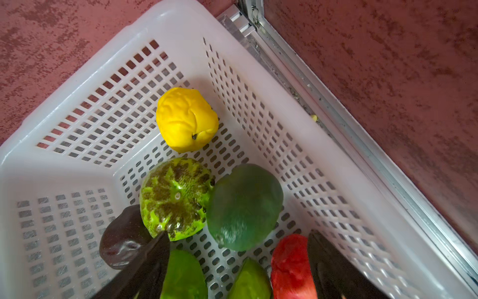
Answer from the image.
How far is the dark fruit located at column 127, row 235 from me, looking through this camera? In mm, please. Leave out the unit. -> 168
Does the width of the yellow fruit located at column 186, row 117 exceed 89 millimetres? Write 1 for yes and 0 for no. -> 0
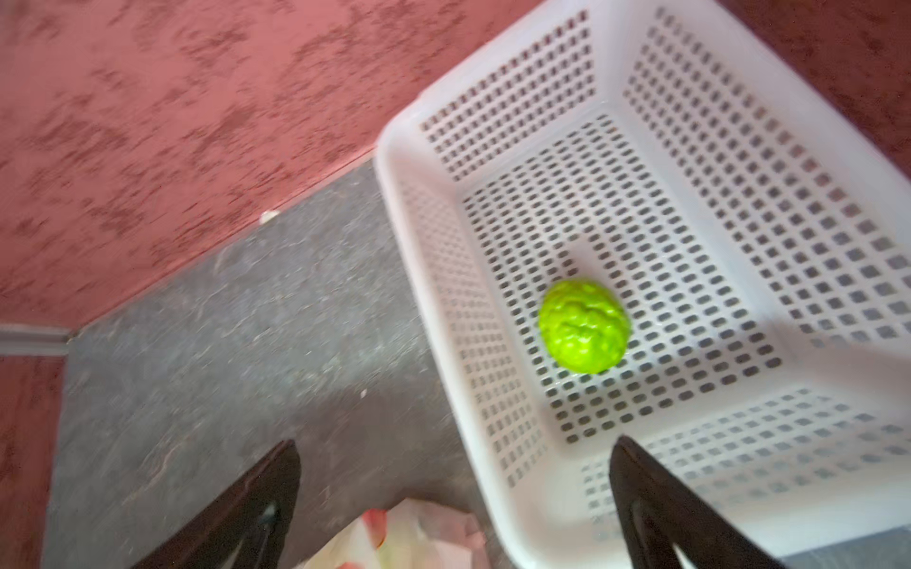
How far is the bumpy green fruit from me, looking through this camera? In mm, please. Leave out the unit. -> 227
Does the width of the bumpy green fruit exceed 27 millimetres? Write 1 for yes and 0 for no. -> 1
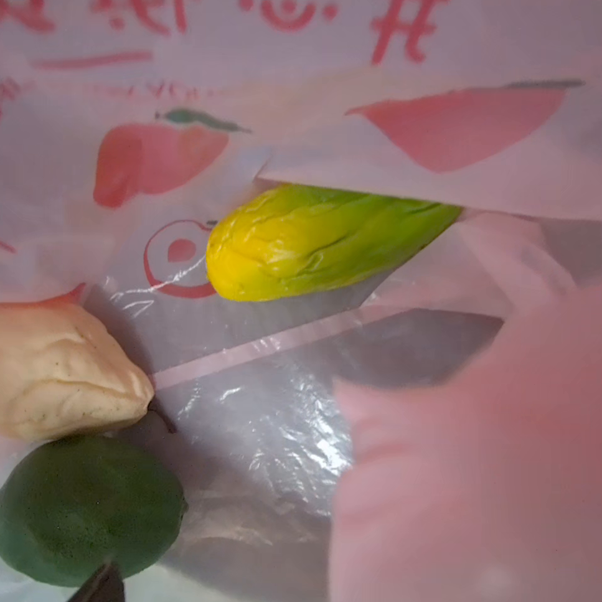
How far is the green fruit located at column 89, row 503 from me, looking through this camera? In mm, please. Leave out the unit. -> 182
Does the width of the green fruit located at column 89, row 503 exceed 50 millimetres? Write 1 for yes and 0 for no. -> 1
